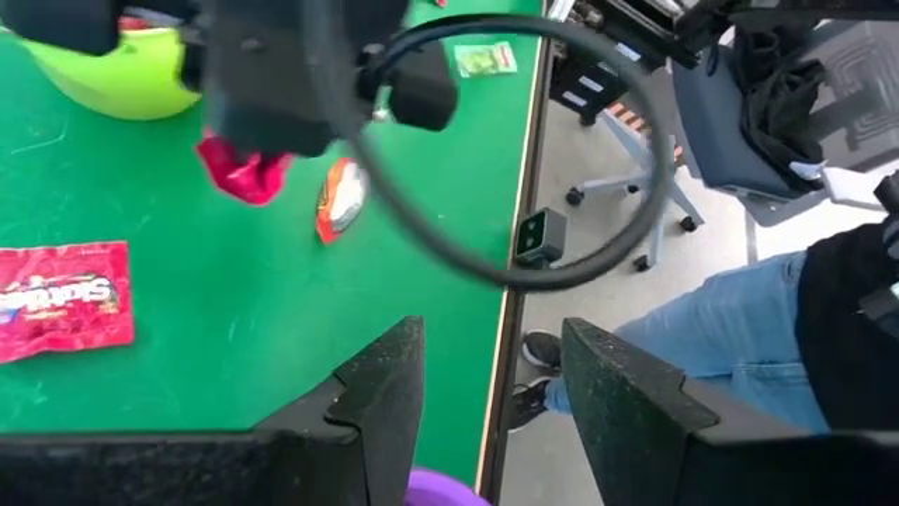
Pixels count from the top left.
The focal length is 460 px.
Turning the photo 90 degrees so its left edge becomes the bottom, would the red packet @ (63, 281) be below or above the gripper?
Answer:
below
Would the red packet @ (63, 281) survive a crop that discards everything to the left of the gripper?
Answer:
no
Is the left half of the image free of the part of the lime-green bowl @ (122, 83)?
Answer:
no
